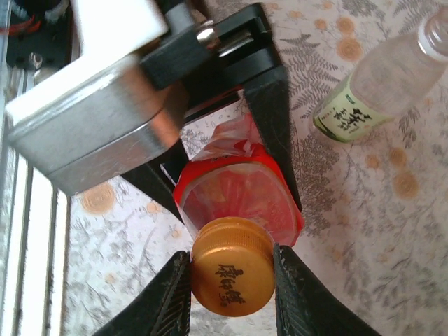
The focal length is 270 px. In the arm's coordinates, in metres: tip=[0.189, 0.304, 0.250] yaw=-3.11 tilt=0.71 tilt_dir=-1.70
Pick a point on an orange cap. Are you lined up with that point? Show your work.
Orange cap: at (232, 259)
Going straight down, the gripper lands at: (202, 241)
Error right in the image: about -0.001 m
Error up in the image: about 0.001 m
Image right, in the arm's axes = (cos(yaw), sin(yaw)) = (cos(-3.11), sin(-3.11)) = (-1.000, -0.032)
Image up, in the arm's axes = (-sin(yaw), cos(yaw)) = (0.032, -1.000)
Move = error right * image right + error up * image up = -0.001 * (-1.000, -0.032) + 0.001 * (0.032, -1.000) = (0.001, -0.001) m
Goal = tip + move = (0.189, 0.304) + (0.001, -0.001) = (0.190, 0.303) m
Distance to move = sqrt(0.001^2 + (-0.001)^2) = 0.001 m
Lined up (within 0.02 m)? 0.001 < 0.02, so yes
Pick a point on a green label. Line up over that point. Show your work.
Green label: at (343, 117)
Going straight down, the gripper lands at: (202, 241)
Error right in the image: about 0.146 m
Error up in the image: about 0.129 m
Image right, in the arm's axes = (cos(yaw), sin(yaw)) = (cos(-3.11), sin(-3.11)) = (-1.000, -0.032)
Image up, in the arm's axes = (-sin(yaw), cos(yaw)) = (0.032, -1.000)
Move = error right * image right + error up * image up = 0.146 * (-1.000, -0.032) + 0.129 * (0.032, -1.000) = (-0.142, -0.134) m
Goal = tip + move = (0.189, 0.304) + (-0.142, -0.134) = (0.047, 0.170) m
Distance to move = sqrt((-0.142)^2 + (-0.134)^2) = 0.195 m
Lined up already (within 0.02 m)? 0.195 >= 0.02, so no
